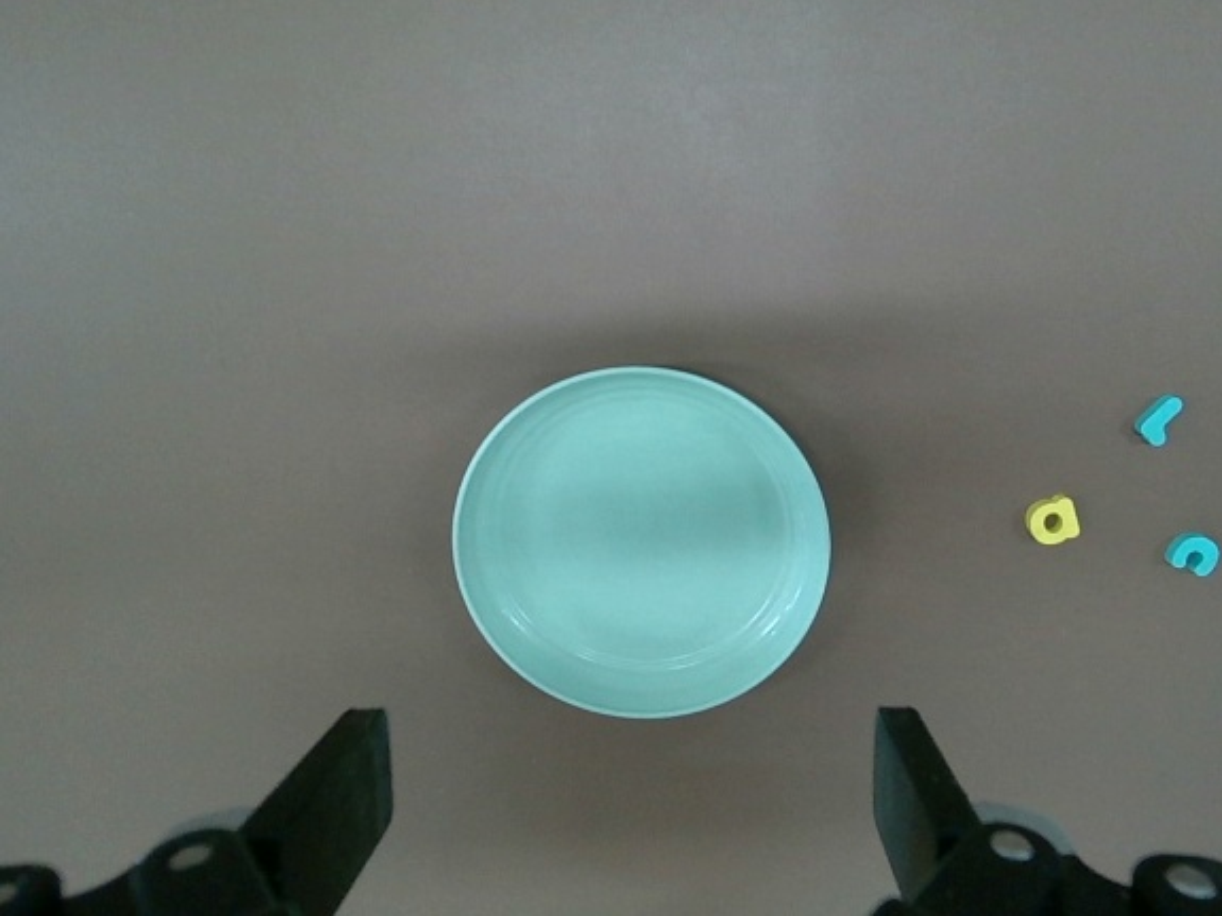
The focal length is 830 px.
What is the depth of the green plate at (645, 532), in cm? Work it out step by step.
Physical size: about 19.6 cm
Opposite edges: (453, 543), (829, 543)
Size in pixels = 829 - 453 = 376 px
Distance = focal length * physical size / size in pixels = 830 * 19.6 / 376 = 43.3 cm
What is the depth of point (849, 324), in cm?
42.4
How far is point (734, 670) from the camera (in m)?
0.453
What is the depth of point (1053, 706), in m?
0.475
